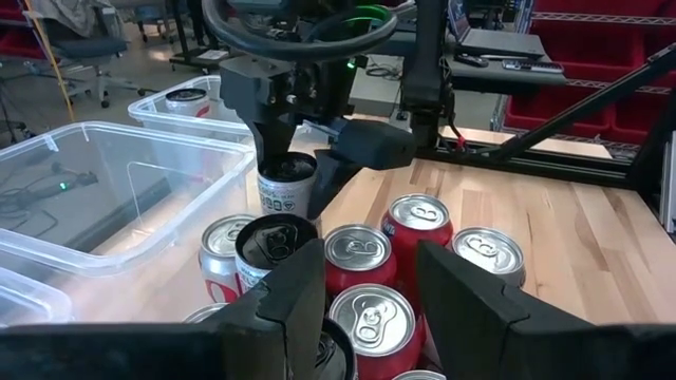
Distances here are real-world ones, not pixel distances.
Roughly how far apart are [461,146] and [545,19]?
2010 mm

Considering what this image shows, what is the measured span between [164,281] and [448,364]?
36.9 cm

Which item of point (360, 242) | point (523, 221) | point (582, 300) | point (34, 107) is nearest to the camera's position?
point (360, 242)

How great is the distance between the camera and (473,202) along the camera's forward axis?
532 mm

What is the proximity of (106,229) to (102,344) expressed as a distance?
0.500m

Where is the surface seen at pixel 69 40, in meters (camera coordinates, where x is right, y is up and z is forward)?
(-2.626, 1.478, 3.271)

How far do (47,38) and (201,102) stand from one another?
362.9cm

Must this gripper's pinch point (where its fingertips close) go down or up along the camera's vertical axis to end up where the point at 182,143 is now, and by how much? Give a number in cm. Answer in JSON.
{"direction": "up", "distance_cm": 7.4}

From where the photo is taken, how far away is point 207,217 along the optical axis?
0.940 feet

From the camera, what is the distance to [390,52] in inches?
39.91

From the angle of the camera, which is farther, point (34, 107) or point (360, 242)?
point (34, 107)

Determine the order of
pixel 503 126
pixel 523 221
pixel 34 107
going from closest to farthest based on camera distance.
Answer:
pixel 523 221, pixel 503 126, pixel 34 107

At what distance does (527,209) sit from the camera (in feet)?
1.693

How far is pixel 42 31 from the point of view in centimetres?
286.0

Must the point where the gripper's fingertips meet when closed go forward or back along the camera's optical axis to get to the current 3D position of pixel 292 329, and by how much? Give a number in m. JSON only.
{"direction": "back", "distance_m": 0.048}

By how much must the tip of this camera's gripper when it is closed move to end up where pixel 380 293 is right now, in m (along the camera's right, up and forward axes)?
(0.017, -0.048, 0.119)

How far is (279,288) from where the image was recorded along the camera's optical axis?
71mm

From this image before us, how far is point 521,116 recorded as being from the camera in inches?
89.26

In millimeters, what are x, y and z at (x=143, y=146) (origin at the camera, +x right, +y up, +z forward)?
(-228, 55, 392)

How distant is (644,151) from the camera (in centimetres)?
53.4

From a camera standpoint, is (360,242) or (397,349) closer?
(397,349)

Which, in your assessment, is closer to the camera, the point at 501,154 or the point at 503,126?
the point at 501,154

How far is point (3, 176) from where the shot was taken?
343 millimetres

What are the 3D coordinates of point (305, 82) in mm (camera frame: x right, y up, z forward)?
(-24, 75, 233)

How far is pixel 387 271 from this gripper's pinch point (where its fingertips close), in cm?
15.3

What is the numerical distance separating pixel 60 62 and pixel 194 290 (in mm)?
4272
